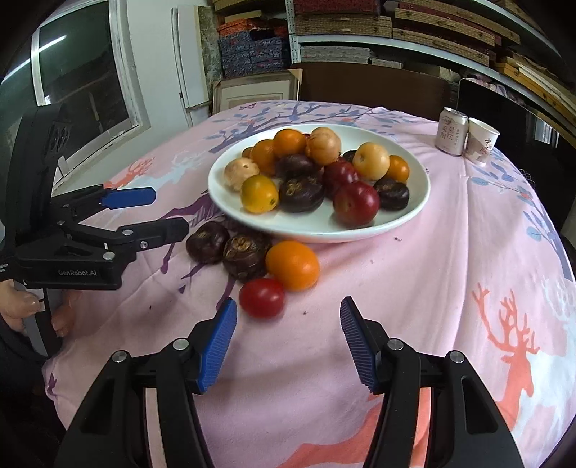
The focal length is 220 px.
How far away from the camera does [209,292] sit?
0.172 m

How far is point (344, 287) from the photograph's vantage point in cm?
16.4

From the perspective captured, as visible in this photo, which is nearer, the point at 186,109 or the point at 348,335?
the point at 348,335

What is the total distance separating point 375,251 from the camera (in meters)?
0.183

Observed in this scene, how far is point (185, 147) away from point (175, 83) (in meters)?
1.168

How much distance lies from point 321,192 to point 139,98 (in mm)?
1423

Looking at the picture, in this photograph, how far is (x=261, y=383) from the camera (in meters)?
0.118

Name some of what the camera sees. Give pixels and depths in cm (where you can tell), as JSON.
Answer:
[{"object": "drink can", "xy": [450, 131], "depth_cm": 30.0}, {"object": "white plate", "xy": [414, 212], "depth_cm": 16.6}, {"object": "small red tomato", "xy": [262, 297], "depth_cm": 13.9}, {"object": "paper cup", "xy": [482, 141]}]

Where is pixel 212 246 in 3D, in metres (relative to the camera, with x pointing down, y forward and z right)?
(0.001, 0.181, -0.066)

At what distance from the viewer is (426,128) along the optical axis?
419 millimetres

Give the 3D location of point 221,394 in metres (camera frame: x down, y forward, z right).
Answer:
(0.095, 0.113, -0.043)

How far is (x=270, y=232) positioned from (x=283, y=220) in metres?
0.047

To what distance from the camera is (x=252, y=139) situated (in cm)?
30.3

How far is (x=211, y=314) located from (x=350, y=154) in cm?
23.6

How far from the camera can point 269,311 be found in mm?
139

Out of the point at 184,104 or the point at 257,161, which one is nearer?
the point at 257,161

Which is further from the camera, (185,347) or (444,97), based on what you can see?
(444,97)

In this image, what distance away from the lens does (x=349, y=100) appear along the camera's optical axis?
0.996 meters
